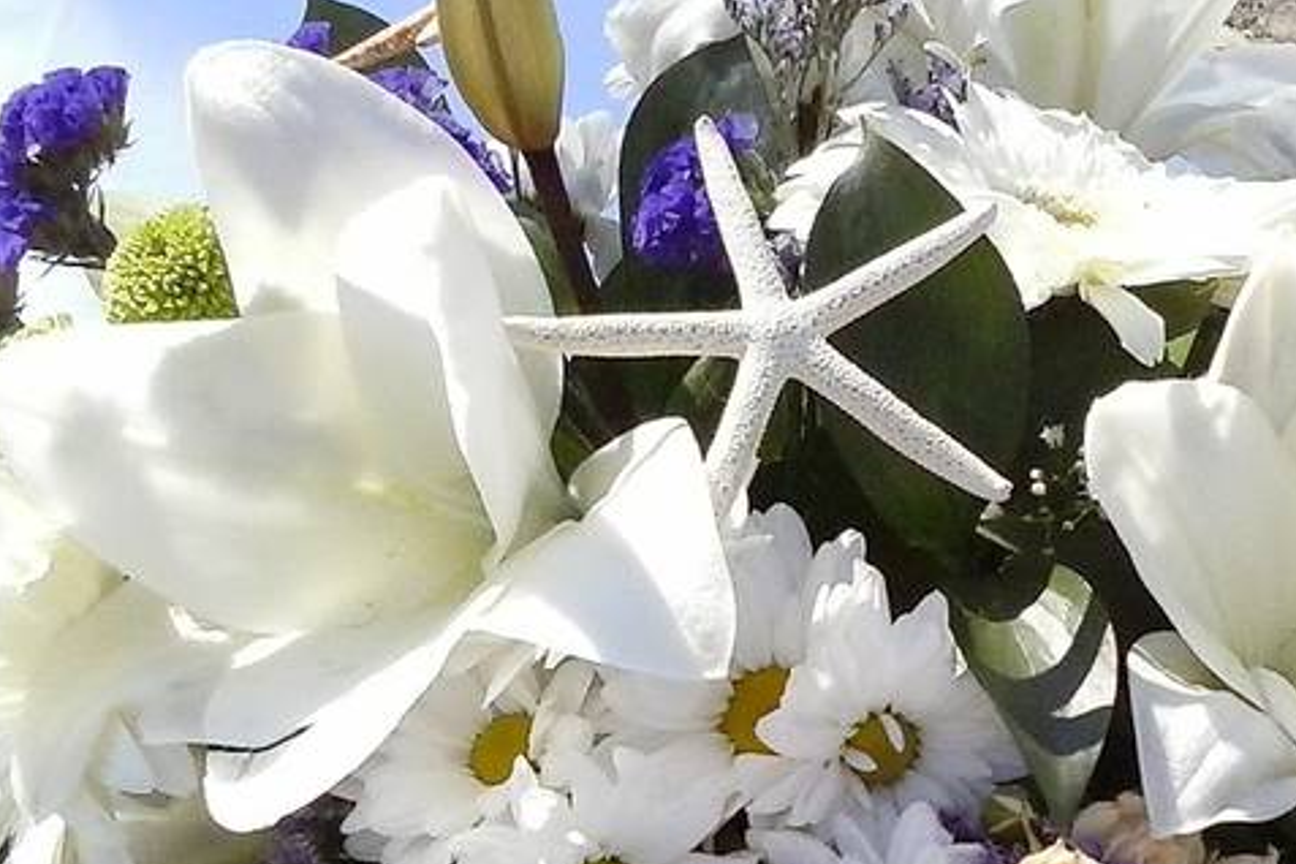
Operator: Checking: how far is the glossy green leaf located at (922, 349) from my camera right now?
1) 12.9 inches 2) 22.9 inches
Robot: 2) 22.9 inches
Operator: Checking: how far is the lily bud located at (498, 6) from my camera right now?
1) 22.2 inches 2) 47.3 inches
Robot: 1) 22.2 inches
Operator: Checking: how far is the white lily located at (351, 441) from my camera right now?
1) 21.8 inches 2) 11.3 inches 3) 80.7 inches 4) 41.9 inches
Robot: 1) 21.8 inches
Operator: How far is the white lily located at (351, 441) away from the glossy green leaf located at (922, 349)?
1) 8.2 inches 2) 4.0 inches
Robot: 2) 4.0 inches
